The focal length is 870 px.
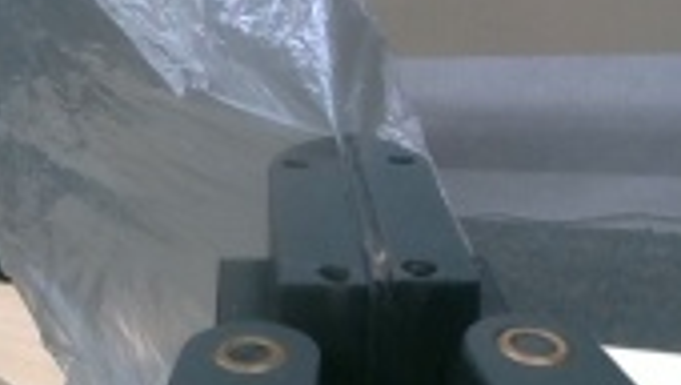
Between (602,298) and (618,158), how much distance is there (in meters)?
0.48

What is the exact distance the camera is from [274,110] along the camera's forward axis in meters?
0.13

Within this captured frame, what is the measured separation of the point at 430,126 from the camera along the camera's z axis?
2.19 meters

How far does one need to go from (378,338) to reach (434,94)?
2.30 meters

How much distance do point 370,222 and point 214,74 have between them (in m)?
0.06

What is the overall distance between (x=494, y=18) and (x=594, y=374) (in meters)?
1.64

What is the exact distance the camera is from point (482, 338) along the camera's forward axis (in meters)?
0.07

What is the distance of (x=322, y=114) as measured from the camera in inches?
5.12

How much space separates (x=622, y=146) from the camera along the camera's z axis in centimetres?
198.3

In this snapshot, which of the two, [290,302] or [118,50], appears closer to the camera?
[290,302]

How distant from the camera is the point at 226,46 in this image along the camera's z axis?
140 mm

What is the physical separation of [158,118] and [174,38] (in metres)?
0.01

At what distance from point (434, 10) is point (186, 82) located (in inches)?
62.51

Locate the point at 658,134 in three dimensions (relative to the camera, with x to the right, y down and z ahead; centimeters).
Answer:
(70.2, -13.3, 200.3)

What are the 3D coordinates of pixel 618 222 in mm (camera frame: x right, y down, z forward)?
(531, 55, 1740)

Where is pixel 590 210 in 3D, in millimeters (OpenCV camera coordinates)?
(493, 33, 1791)

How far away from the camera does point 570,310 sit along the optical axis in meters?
1.54

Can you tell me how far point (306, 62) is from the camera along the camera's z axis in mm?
136

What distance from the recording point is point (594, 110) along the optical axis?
2.15 m
